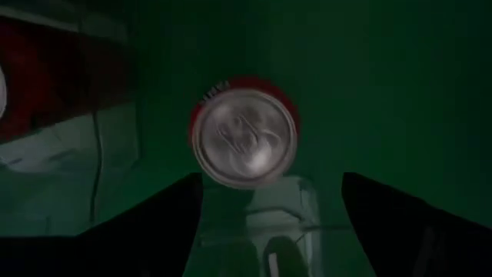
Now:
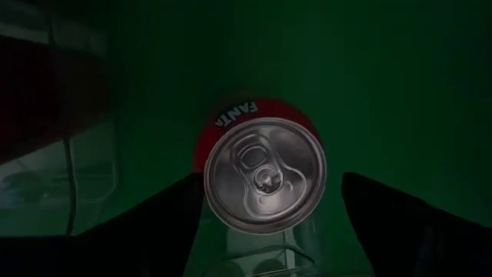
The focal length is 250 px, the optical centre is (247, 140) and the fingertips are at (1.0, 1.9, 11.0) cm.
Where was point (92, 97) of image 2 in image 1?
[115, 79]
